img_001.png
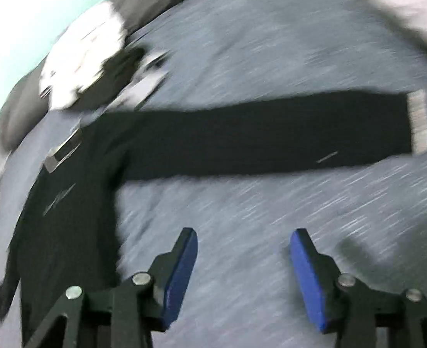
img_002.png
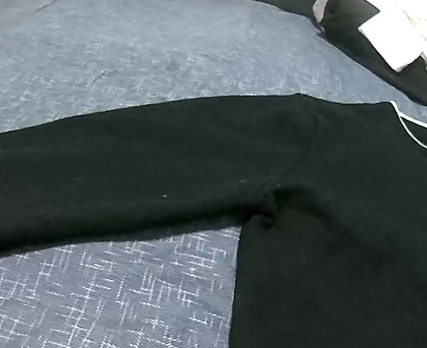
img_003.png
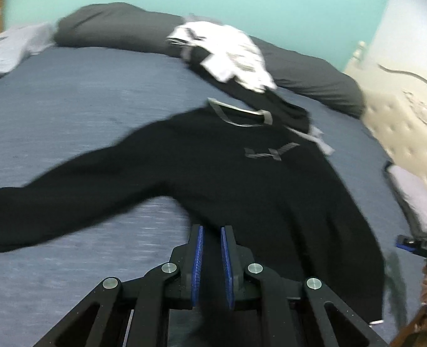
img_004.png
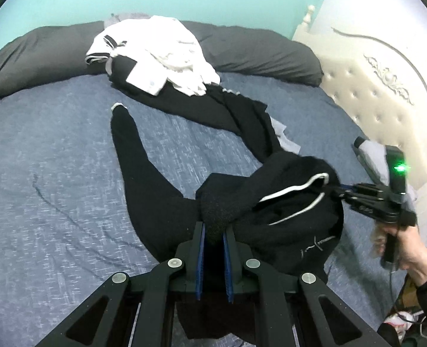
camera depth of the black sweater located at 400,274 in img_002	9.4 inches.
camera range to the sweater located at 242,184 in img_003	12.7 inches.
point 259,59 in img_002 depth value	20.9 inches.
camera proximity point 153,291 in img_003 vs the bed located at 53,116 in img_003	Point 153,291 in img_003.
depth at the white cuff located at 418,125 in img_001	5.8 inches.
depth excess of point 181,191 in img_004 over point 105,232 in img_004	3.4 inches.
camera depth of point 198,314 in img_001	7.5 inches.
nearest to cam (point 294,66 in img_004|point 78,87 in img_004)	Point 78,87 in img_004.
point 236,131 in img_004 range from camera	18.2 inches.
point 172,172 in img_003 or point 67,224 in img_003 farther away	Point 172,172 in img_003.
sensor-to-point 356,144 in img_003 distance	29.0 inches.
